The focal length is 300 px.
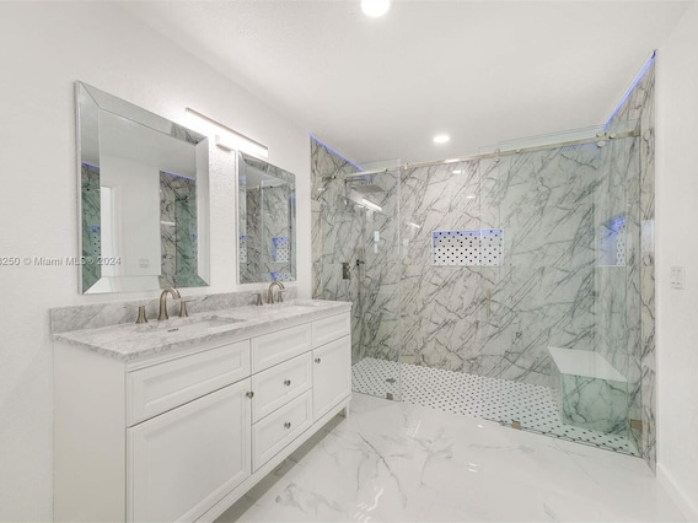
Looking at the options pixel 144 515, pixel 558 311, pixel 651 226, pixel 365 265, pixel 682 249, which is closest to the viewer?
pixel 144 515

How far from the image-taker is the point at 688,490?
1.39 m

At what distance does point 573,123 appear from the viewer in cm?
258

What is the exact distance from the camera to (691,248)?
1.37m

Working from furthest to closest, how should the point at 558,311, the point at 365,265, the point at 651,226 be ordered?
the point at 365,265, the point at 558,311, the point at 651,226

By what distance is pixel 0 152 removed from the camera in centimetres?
118

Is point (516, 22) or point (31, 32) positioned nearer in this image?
point (31, 32)

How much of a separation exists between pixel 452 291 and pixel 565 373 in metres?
1.42

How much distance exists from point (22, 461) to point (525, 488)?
7.71 ft

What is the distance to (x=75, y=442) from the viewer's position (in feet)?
3.98

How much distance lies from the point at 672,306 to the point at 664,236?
381mm

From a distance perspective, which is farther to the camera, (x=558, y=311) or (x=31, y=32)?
(x=558, y=311)

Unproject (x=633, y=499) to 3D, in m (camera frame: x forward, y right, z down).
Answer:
(1.55, 1.50, 1.25)

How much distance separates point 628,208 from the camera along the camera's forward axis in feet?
6.70

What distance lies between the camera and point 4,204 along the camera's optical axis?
3.91 ft

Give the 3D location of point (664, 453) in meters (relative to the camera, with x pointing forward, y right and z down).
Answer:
(1.61, 1.73, 1.06)

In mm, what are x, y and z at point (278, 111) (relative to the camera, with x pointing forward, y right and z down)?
(2482, -575, -1235)

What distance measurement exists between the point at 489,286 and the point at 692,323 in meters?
1.52

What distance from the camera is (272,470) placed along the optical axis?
177cm

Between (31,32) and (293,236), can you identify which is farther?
(293,236)

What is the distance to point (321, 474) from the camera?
1.77 metres

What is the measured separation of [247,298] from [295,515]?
4.23ft

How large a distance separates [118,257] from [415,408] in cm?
240
